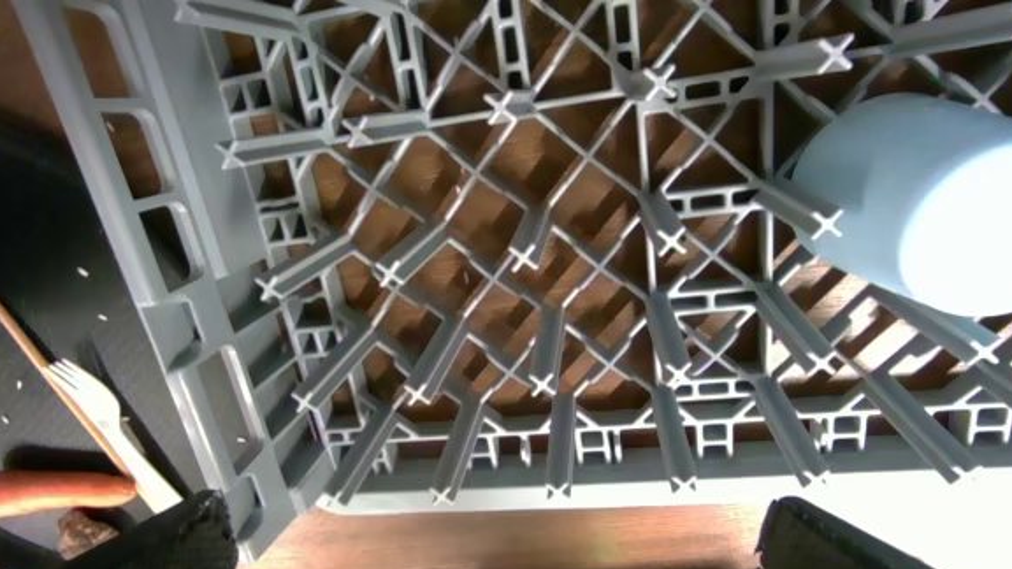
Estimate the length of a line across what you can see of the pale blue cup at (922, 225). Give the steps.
True size ≈ 7.2 cm
Edge pixels: (902, 296), (958, 104)
Size in pixels = sqrt((958 - 902)^2 + (296 - 104)^2) = 200 px
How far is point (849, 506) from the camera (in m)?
0.329
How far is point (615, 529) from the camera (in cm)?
36.6
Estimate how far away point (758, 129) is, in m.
0.260
